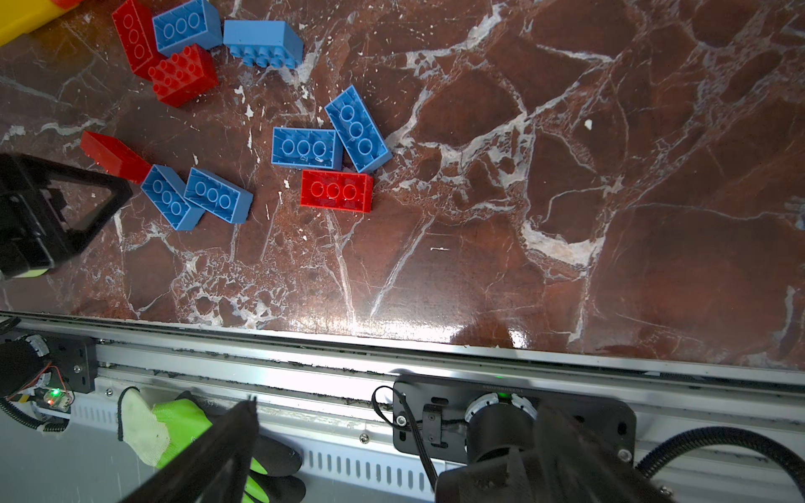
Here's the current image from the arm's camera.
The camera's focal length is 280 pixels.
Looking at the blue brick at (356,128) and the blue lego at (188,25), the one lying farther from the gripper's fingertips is the blue lego.
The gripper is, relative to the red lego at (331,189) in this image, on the right.
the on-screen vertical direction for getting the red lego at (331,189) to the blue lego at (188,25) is up
